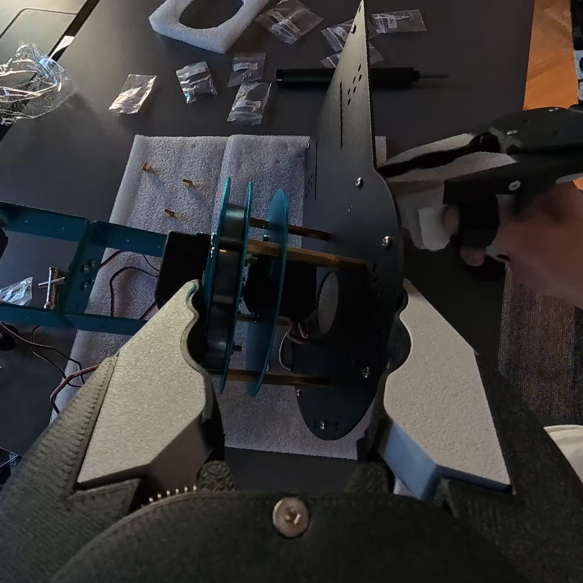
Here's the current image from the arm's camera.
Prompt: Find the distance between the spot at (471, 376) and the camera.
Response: Roughly 7.8 centimetres

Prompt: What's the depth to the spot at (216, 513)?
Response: Roughly 4.9 centimetres

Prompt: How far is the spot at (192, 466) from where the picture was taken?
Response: Roughly 6.9 centimetres

